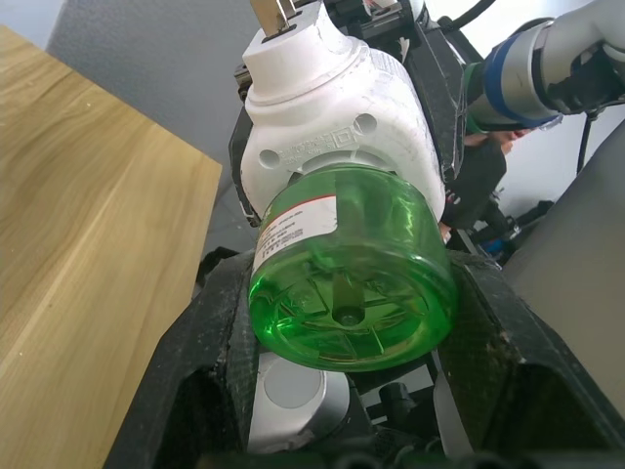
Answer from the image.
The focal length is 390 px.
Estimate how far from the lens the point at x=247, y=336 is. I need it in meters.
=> Depth: 0.073 m.
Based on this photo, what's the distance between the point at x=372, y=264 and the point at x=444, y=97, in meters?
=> Just about 0.076 m.
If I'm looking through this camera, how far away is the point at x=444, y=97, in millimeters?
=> Approximately 118 mm.
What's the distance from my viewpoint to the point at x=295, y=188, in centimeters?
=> It's roughly 8.1 cm from the lens.
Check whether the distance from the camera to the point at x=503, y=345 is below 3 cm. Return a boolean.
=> False
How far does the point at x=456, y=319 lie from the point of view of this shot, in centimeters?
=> About 7.5 cm from the camera.
